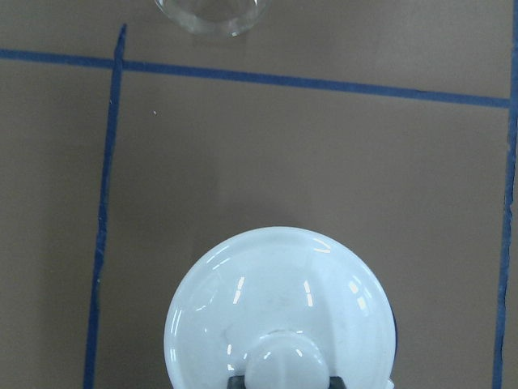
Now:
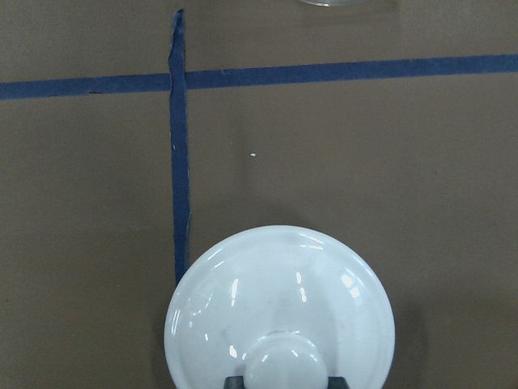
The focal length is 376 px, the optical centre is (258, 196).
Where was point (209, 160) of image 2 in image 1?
[129, 112]
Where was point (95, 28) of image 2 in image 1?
[74, 27]
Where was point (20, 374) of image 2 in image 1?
[3, 219]
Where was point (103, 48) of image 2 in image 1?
[77, 39]
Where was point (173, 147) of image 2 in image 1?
[110, 101]
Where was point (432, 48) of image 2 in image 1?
[262, 67]
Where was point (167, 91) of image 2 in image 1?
[111, 69]
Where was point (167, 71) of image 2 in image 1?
[113, 58]
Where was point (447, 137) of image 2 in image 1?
[263, 117]
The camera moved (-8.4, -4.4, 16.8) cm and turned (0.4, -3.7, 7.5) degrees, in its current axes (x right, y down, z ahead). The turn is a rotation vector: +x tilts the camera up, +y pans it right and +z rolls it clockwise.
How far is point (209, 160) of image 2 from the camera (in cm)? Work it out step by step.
In image 1: (129, 112)
Lens distortion: small
Corrected for the turn = (129, 112) rotated by (-0.4, 3.7, -7.5) degrees = (146, 132)
Parallax in x = 146 - 209 = -63 px
Pixels from centre = 146 - 258 = -112 px
Depth = (focal length * move right - pixels from centre * move ahead) / parallax = (376 * (-8.4) - (-112) * 16.8) / (-63) = (-3158.4 - (-1881.6)) / (-63) = -1276.8 / (-63) = 20.3 cm
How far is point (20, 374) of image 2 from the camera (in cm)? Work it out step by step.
In image 1: (3, 219)
Lens distortion: small
Corrected for the turn = (3, 219) rotated by (-0.4, 3.7, -7.5) degrees = (42, 251)
Parallax in y = 251 - 374 = -123 px
Pixels from centre = 251 - 196 = 55 px
Depth = (focal length * move down - pixels from centre * move ahead) / parallax = (376 * (-4.4) - 55 * 16.8) / (-123) = (-1654.4 - 924) / (-123) = -2578.4 / (-123) = 21.0 cm
